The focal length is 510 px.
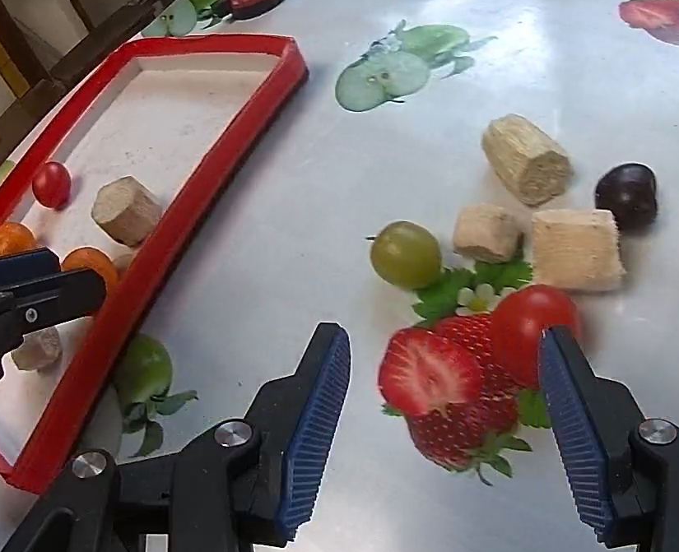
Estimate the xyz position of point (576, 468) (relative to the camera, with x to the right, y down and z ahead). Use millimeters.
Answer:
(42, 38, 83)

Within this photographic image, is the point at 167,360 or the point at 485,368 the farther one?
the point at 167,360

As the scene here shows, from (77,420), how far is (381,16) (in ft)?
1.045

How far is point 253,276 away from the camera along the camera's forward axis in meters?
0.239

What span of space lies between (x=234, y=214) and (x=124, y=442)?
0.430 feet

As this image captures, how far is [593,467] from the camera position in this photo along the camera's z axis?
0.073m

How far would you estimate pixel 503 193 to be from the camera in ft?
0.698

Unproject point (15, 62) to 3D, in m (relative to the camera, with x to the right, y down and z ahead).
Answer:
(-1.388, -0.787, 1.642)

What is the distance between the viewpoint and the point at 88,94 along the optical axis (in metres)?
0.374

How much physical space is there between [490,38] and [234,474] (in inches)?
11.26

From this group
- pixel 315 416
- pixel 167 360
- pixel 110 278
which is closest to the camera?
pixel 315 416

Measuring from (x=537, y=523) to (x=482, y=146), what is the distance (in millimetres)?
158

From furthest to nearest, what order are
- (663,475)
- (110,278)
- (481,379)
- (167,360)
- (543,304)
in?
(110,278) → (167,360) → (481,379) → (543,304) → (663,475)

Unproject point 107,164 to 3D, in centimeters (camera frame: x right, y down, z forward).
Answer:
(-17.3, -7.4, 33.8)

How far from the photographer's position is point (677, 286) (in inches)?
6.38

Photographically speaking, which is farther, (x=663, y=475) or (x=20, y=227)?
(x=20, y=227)

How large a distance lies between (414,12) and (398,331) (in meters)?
0.238

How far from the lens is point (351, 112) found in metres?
0.279

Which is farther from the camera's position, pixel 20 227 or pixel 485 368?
pixel 20 227

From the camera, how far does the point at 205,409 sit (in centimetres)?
21.0

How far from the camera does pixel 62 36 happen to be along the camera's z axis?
177.0cm

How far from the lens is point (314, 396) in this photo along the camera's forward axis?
97mm

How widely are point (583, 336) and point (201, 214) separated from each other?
0.195 m
